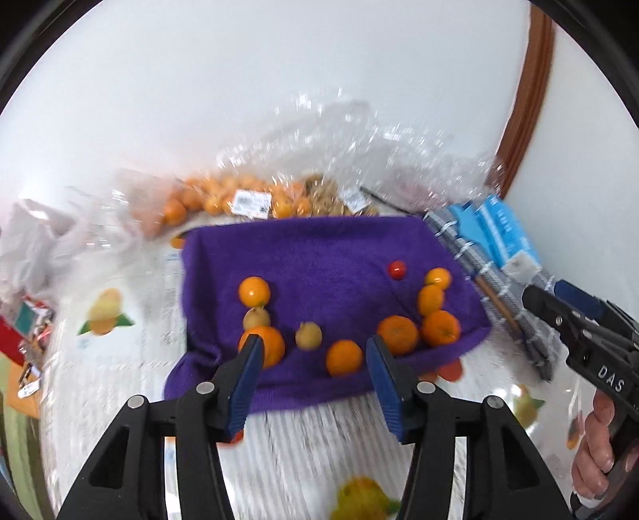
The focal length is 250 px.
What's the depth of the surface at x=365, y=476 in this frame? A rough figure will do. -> Around 16 centimeters.
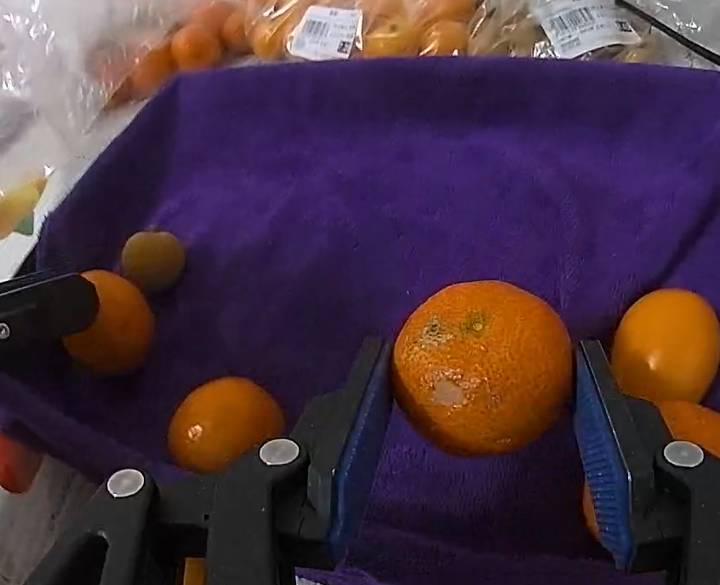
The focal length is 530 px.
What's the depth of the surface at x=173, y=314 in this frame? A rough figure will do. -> Around 21 centimeters.
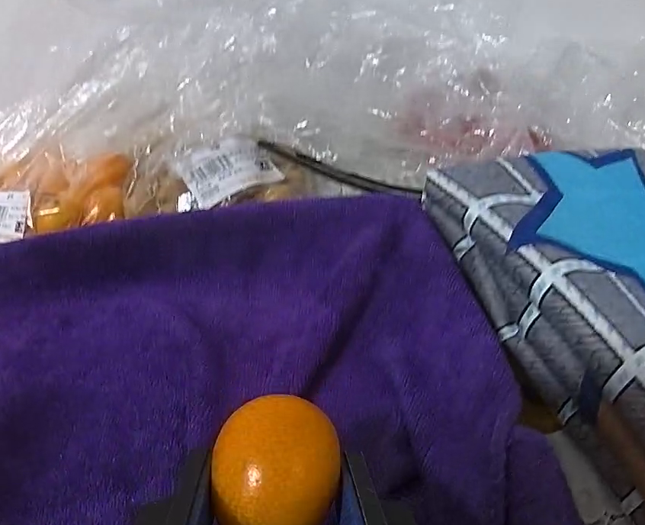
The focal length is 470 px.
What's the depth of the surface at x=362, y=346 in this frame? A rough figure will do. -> Around 18 centimeters.
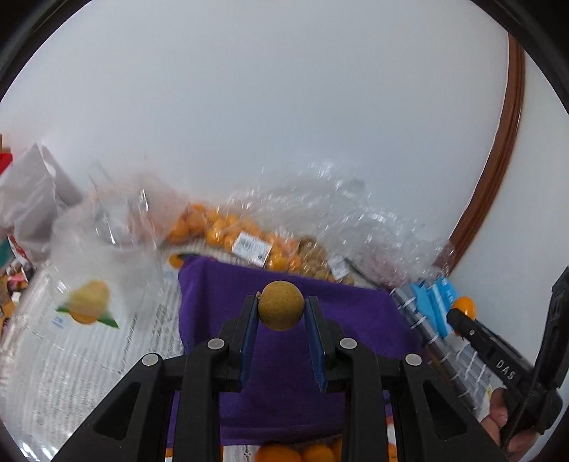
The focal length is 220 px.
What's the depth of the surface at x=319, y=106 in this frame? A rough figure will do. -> Around 33 centimeters.
